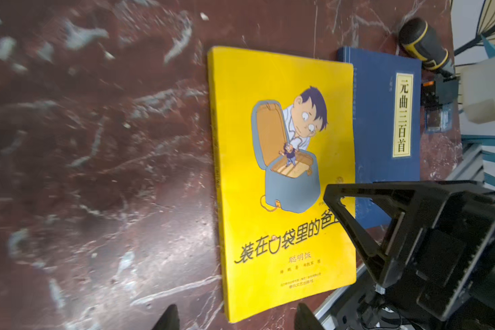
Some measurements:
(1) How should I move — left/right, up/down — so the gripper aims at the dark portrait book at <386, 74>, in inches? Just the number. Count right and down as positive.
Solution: [6.8, -3.1]
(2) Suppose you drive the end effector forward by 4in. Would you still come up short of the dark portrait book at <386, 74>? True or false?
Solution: True.
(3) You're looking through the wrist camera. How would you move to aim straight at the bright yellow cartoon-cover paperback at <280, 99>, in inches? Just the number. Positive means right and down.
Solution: [1.5, -2.4]
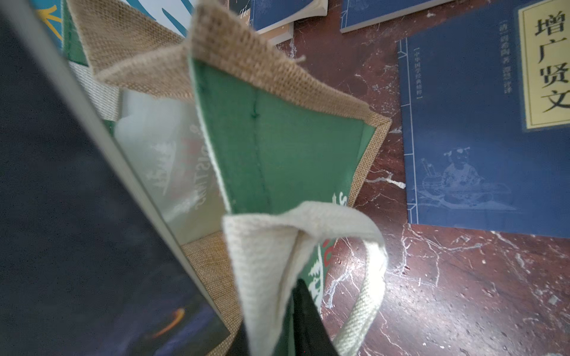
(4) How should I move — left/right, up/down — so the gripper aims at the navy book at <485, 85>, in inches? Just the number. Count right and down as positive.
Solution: [7.1, -2.9]
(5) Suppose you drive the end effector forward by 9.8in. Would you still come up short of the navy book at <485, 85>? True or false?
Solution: False.
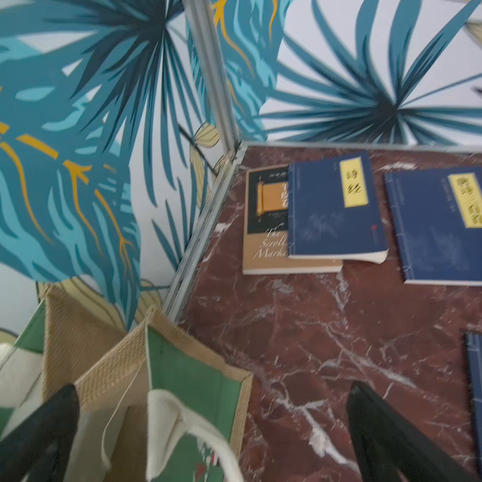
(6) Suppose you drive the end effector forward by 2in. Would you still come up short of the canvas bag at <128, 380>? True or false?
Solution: True.
